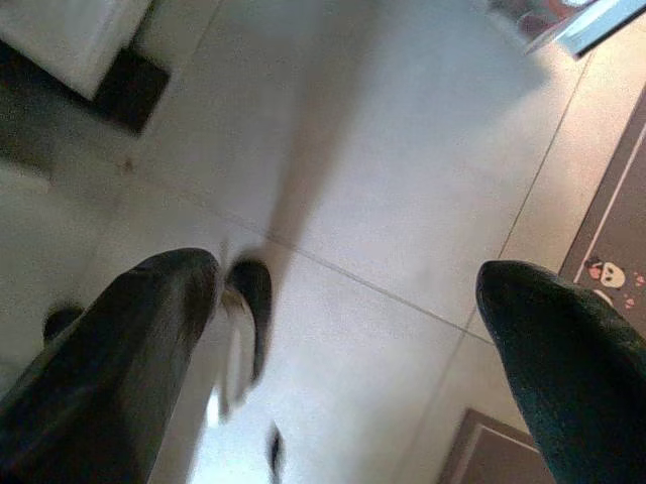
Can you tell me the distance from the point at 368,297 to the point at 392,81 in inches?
12.98

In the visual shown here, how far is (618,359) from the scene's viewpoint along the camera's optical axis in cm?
6.1

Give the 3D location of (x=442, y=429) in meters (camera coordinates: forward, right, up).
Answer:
(0.621, 0.182, -0.292)

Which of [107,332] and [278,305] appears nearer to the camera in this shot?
[107,332]

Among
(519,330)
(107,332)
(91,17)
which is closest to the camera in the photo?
(107,332)

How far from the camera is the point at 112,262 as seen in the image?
625mm

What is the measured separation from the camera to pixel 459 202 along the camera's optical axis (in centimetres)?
61.7

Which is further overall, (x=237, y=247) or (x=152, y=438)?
(x=237, y=247)

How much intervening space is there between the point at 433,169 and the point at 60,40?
1.707 ft

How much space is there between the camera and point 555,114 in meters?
0.621

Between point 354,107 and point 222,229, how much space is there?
273 millimetres

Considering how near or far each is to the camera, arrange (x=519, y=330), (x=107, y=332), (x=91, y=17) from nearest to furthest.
(x=107, y=332) → (x=519, y=330) → (x=91, y=17)

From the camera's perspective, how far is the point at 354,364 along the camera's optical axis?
62.2 cm

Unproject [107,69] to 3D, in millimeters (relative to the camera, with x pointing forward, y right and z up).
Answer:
(580, -308, 241)

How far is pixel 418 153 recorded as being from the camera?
24.21 inches

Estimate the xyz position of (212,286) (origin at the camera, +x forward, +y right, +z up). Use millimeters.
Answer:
(101, -27, -12)

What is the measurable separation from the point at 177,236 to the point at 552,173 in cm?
58.3

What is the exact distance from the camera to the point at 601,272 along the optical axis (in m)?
0.614

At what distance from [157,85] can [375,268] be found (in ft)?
1.392

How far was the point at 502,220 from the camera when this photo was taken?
0.620 metres

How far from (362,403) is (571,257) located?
1.271 feet

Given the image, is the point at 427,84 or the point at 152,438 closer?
the point at 152,438

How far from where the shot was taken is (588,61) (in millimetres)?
615
